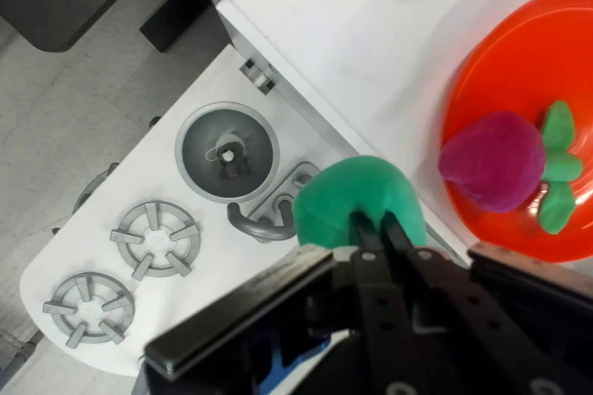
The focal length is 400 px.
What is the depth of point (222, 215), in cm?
66.3
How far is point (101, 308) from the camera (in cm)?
66.7
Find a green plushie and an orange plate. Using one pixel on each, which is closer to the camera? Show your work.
Green plushie: at (363, 185), depth ≈ 16.9 cm
Orange plate: at (571, 50), depth ≈ 26.5 cm
Depths: 16.9 < 26.5
Closer: green plushie
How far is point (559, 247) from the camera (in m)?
0.293
